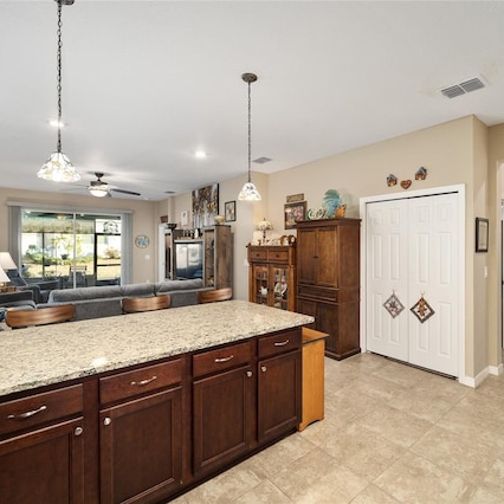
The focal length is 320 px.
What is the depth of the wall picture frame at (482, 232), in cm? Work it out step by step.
Opposite edges: (481, 217), (481, 252)
True size ≈ 39.5 cm
Size in the image = 252 - 217 = 35 px
Depth = focal length × true size / size in the image = 320 × 39.5 / 35 = 361.1 cm
